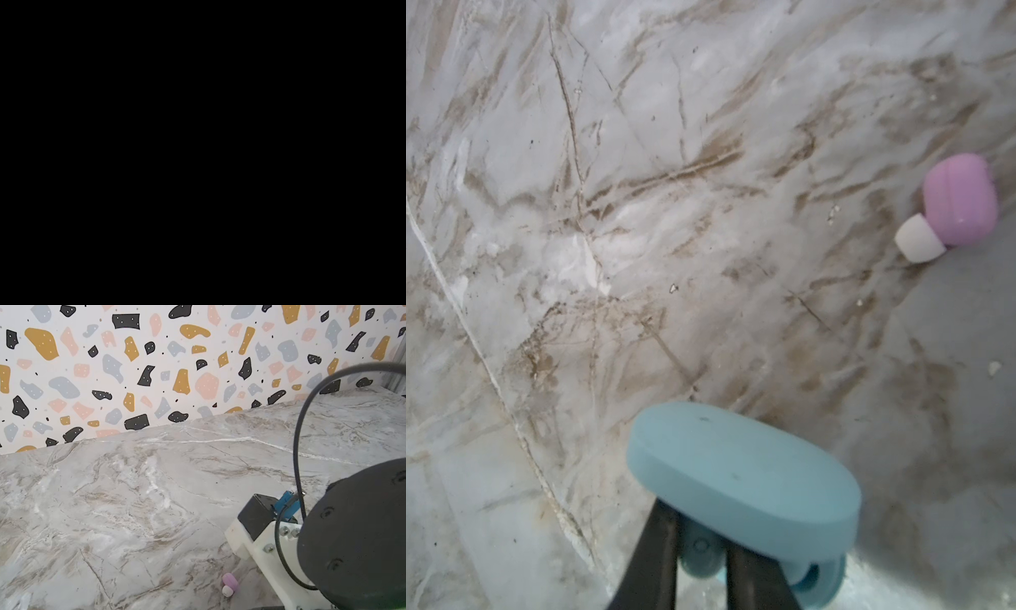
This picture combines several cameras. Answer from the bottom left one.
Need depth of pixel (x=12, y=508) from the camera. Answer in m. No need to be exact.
Judging by eye, pixel (x=12, y=508) is 0.41 m from the camera.
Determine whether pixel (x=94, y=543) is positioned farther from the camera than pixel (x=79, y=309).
No
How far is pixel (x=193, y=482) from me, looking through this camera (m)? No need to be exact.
Pixel (x=193, y=482) lies at roughly 0.50 m from the camera.
